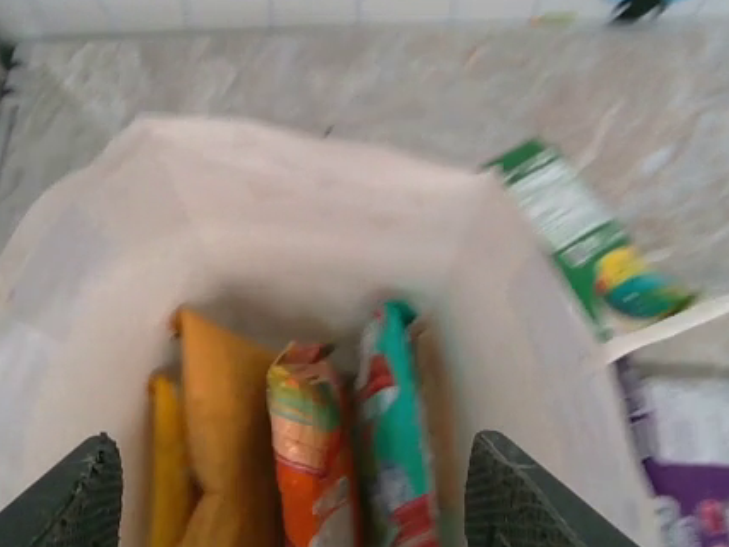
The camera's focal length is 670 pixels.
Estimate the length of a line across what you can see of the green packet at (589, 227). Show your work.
Real size ≈ 15.1 cm
Endpoints: (533, 141), (649, 320)
Size in pixels = √((649 - 533)² + (320 - 141)²) = 213 px
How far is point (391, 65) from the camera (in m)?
0.544
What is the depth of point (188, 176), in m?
0.235
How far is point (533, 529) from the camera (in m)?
0.069
